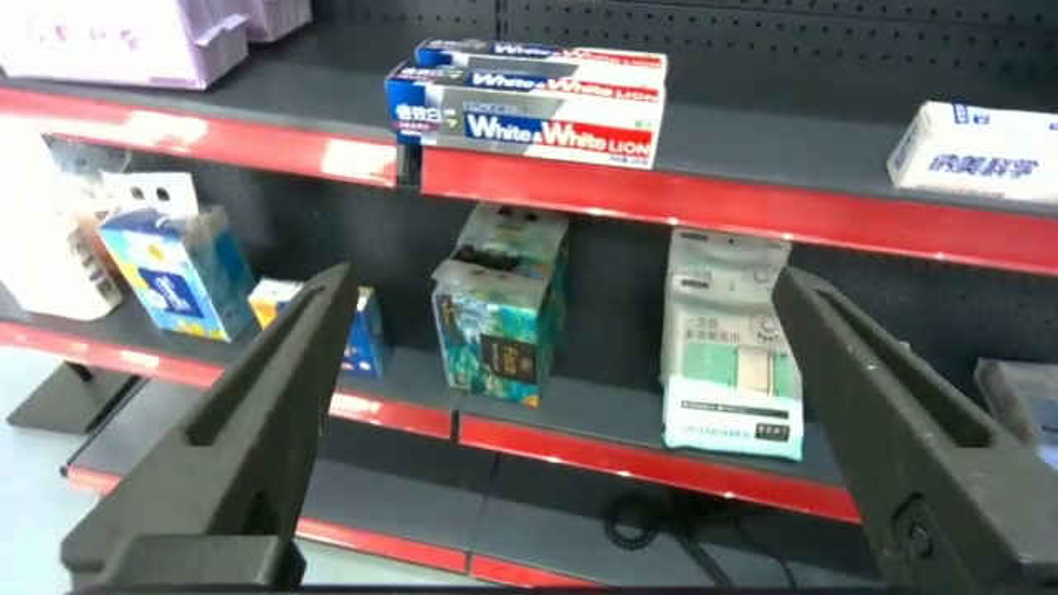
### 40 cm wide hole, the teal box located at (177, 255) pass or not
Yes

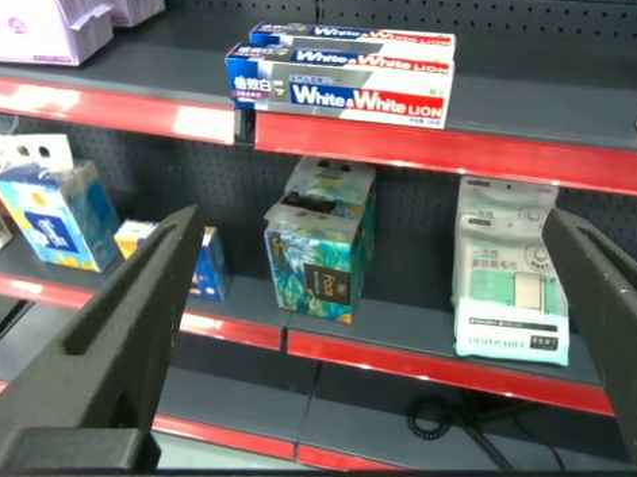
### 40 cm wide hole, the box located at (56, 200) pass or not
Yes

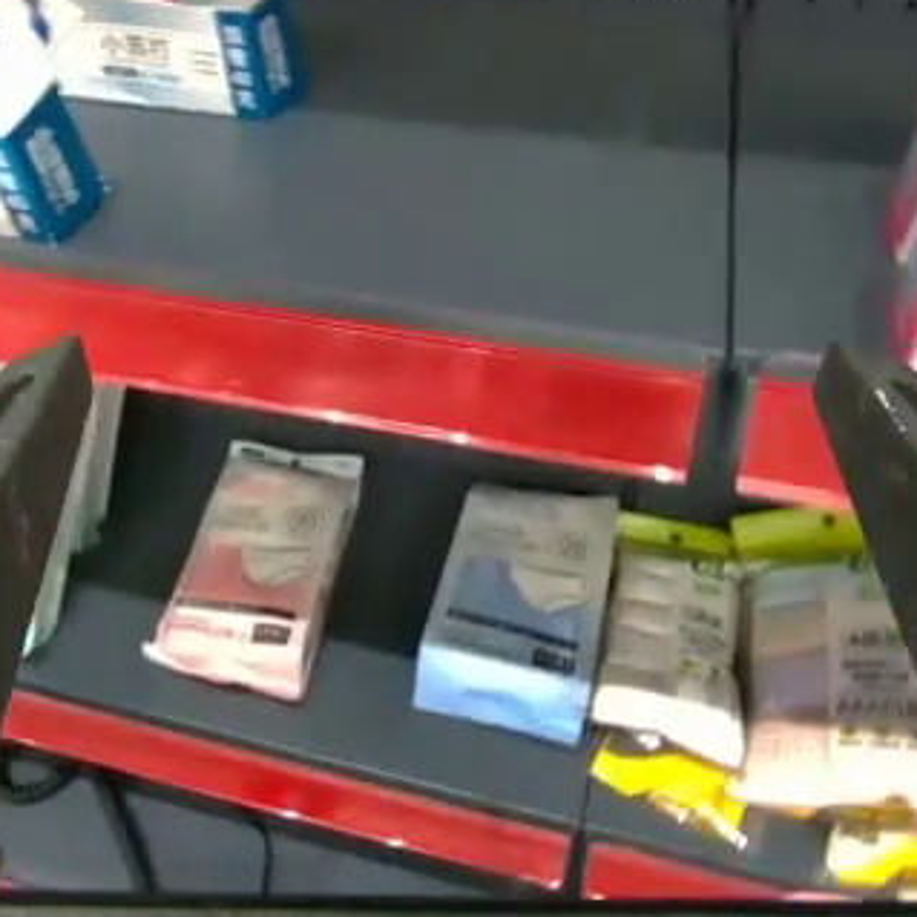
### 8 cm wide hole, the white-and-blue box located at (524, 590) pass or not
No

